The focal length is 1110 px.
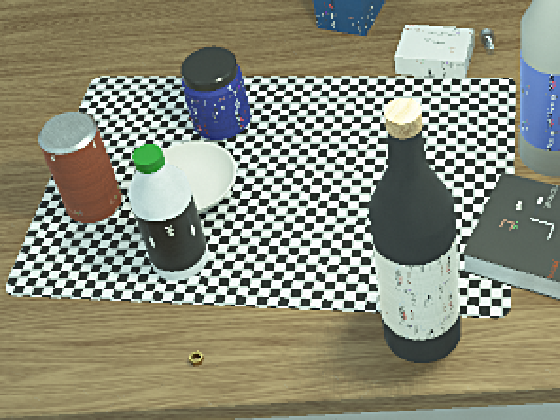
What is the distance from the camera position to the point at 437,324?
104.3 centimetres

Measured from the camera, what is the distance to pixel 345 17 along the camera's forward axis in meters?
1.419

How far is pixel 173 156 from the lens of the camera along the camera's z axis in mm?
1299

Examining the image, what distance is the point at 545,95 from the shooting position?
1138mm

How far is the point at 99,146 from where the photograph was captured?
1.210 m

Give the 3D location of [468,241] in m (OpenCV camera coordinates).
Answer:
(0.193, 0.032, 1.140)

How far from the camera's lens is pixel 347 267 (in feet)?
3.862

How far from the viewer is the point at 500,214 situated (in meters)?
1.157

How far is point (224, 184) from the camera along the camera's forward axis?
4.173 ft

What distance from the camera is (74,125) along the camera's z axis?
120.6cm

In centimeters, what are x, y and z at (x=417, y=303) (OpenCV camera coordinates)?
(12.5, 8.5, 101.4)
